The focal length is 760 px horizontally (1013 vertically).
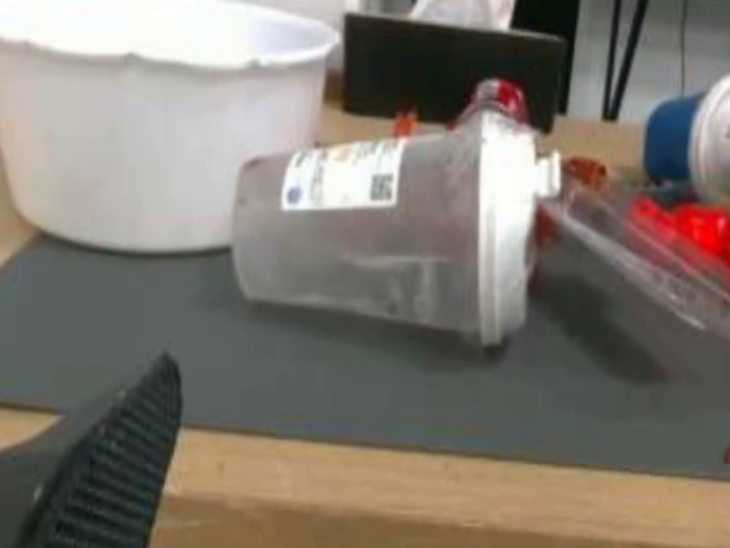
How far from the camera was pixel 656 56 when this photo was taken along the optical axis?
111.82 inches

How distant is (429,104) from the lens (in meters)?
0.773

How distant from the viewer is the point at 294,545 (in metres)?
0.274

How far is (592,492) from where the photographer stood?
28.5cm

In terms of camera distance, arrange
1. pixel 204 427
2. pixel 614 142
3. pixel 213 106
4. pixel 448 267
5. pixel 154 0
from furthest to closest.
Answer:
pixel 614 142
pixel 154 0
pixel 213 106
pixel 448 267
pixel 204 427

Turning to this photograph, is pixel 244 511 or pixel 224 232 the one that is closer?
pixel 244 511

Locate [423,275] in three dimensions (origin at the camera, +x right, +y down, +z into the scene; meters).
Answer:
(0.028, 0.001, 0.350)

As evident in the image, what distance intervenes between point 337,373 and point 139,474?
0.245 meters

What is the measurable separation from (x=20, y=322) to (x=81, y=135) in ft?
0.278

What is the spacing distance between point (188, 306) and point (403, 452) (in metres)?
0.144

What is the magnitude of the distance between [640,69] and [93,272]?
278.1 cm

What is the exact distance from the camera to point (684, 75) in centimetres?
285.6

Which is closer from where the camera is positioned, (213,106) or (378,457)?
(378,457)

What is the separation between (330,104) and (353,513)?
576mm

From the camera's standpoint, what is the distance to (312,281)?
1.215ft

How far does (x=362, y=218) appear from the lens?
353mm

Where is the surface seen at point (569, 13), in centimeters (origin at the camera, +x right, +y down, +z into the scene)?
(74.1, -70.1, 268.4)

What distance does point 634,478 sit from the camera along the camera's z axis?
0.294 m

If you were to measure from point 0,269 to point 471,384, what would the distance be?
25.0cm

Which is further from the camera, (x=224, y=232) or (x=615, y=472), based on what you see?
(x=224, y=232)

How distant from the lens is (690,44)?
2835 millimetres

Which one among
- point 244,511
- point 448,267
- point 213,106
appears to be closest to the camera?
point 244,511

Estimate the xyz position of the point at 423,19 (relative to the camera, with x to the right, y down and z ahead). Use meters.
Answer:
(0.060, -0.188, 0.749)
